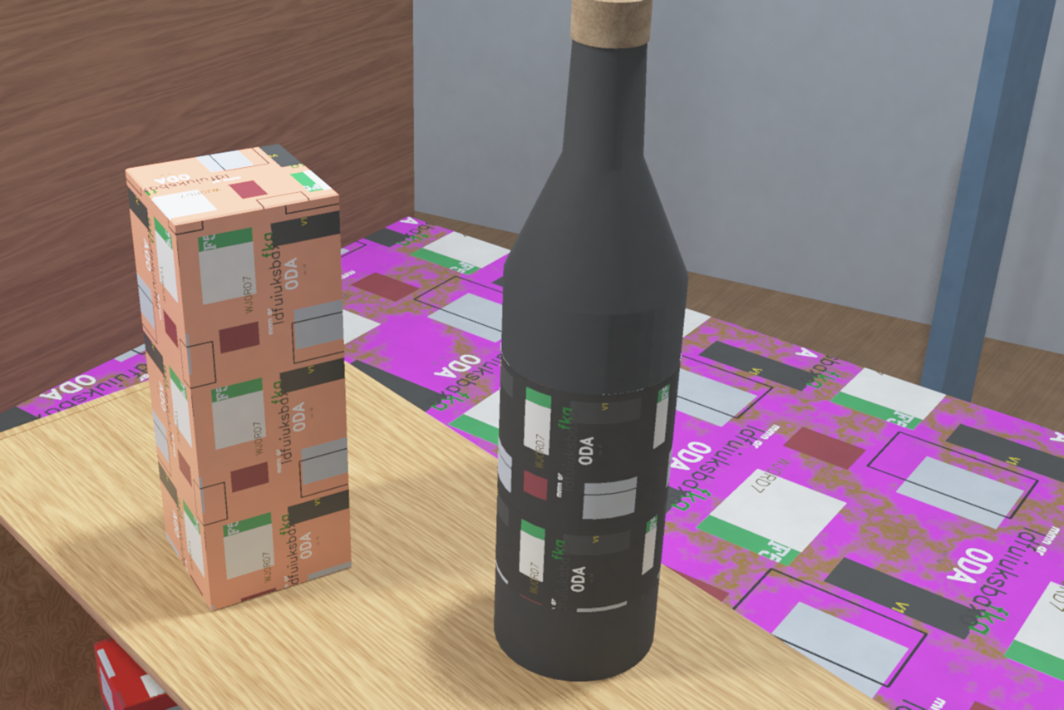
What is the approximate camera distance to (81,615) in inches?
34.90

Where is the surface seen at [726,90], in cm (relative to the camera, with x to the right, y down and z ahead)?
(46.9, -63.9, 345.2)

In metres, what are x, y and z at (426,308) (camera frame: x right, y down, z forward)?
(-0.118, -0.052, 1.587)

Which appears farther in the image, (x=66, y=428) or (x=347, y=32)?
(x=347, y=32)

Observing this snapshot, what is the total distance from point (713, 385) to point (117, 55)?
0.665m

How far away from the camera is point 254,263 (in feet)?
1.988

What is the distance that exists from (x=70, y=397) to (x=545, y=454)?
0.926 meters

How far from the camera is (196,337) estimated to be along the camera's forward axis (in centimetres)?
60.7

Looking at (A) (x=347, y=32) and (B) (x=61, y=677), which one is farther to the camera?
(A) (x=347, y=32)

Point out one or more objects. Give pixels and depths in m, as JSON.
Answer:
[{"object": "bottle", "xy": [589, 377], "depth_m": 0.566}]

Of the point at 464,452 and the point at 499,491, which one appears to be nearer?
the point at 499,491

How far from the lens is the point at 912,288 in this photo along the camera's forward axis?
3.471m

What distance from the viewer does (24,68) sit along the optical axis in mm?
1268

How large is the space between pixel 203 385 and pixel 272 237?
0.072m

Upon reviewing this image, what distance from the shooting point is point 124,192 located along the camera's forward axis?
1.407 metres

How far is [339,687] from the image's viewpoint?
2.081 feet

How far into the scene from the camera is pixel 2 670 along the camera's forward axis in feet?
2.824

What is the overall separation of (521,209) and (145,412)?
120.11 inches
